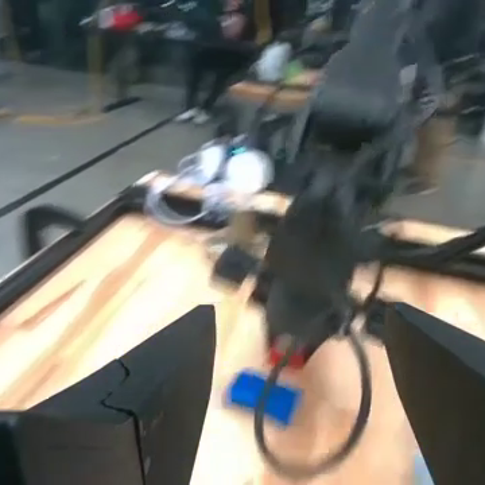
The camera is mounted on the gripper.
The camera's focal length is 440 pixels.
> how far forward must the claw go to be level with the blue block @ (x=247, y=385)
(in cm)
24.7 centimeters forward.
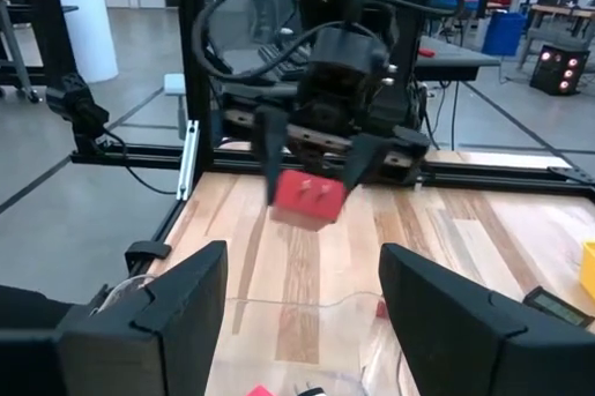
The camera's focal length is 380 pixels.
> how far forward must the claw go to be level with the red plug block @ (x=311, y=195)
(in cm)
15.8 centimeters forward.
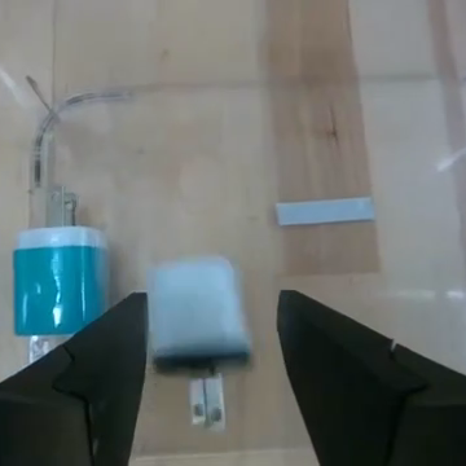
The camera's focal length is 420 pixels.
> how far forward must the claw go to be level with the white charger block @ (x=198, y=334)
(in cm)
1.6 centimeters forward.
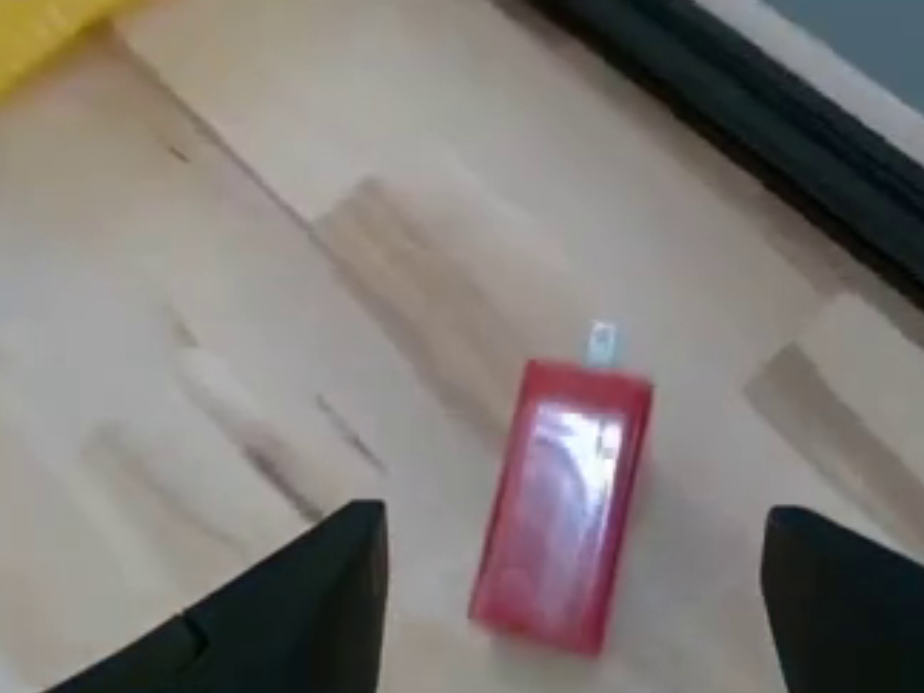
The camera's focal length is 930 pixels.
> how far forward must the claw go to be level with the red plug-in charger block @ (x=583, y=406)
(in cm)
8.2 centimeters forward.
